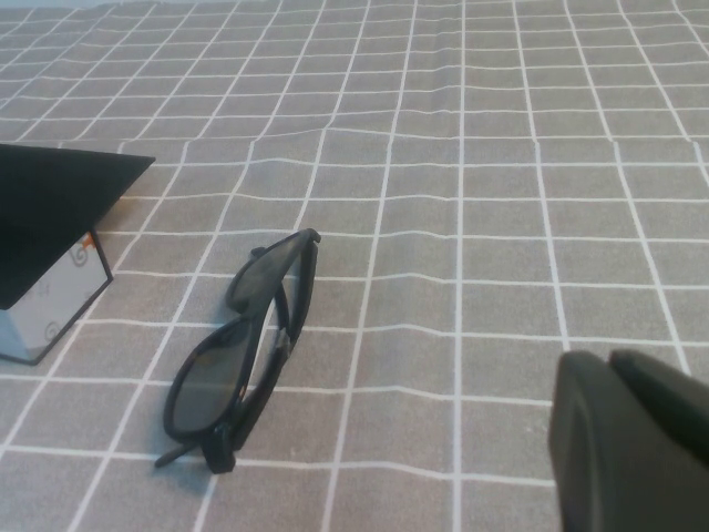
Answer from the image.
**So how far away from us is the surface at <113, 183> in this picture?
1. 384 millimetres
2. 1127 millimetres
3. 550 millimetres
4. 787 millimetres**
1

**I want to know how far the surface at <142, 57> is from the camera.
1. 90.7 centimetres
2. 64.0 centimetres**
2

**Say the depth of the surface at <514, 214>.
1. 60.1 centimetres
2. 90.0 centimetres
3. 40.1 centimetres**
3

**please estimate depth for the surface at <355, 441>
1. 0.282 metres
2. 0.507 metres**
1

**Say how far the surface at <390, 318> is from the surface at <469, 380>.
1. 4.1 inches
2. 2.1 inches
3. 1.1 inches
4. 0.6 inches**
2

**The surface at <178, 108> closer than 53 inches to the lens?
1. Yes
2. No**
1

